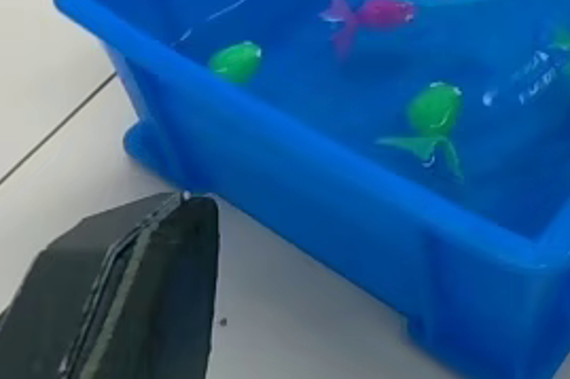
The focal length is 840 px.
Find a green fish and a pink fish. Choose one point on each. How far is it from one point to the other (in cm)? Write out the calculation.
Green fish: pixel (435, 111), depth ≈ 26.4 cm
Pink fish: pixel (384, 11), depth ≈ 29.3 cm
Difference across the image ≈ 4.1 cm
Depth difference = 29.3 - 26.4 = 2.9 cm
Straight-line distance = sqrt(difference across the image^2 + depth difference^2) = sqrt(4.1^2 + 2.9^2) = 5.0 cm
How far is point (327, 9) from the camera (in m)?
0.301
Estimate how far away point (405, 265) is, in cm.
20.3
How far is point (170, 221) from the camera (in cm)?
8.0
